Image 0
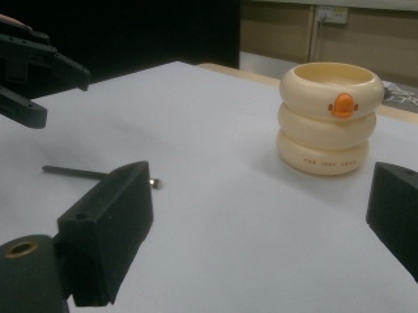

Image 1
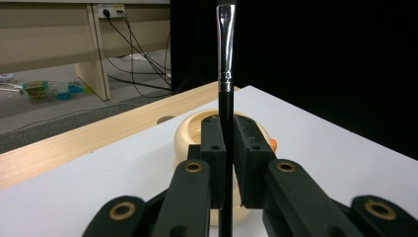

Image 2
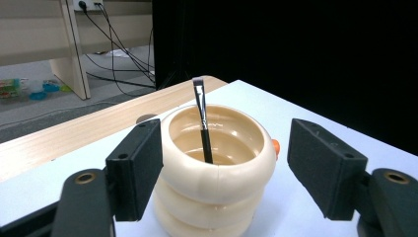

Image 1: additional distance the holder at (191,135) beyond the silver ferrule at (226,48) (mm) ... 118
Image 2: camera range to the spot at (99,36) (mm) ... 1439
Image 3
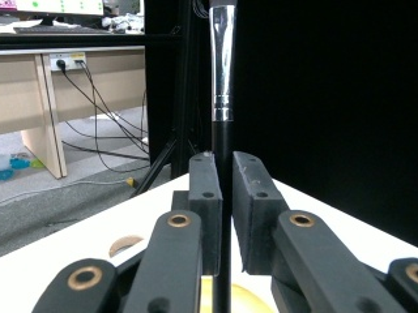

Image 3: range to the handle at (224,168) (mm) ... 102
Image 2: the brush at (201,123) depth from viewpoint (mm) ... 198
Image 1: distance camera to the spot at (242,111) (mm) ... 451
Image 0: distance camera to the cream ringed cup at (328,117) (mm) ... 259
